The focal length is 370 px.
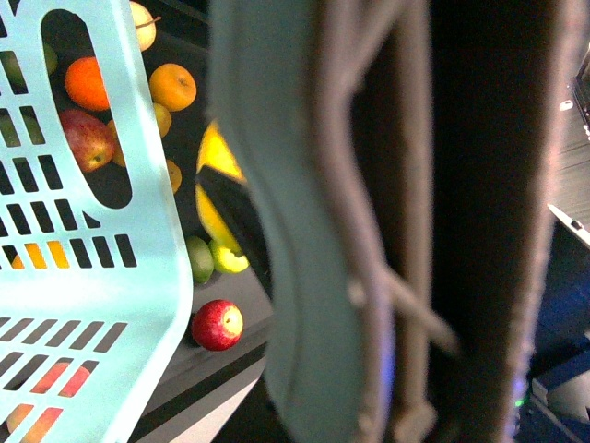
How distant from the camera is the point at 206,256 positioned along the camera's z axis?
61.3 cm

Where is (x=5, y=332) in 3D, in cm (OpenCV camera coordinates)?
(-19.2, 7.0, 24.2)

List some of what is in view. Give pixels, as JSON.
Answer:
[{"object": "basket", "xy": [83, 240]}, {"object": "lemon", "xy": [219, 152]}]

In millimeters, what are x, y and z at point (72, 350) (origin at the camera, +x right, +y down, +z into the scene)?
(-134, 74, 220)

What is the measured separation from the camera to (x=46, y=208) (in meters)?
0.23

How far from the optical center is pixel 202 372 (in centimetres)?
59.2

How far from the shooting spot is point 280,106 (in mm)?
64

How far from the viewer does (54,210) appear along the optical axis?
0.23 meters

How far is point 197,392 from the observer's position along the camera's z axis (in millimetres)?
566

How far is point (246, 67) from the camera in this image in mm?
64

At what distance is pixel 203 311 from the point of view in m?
0.58
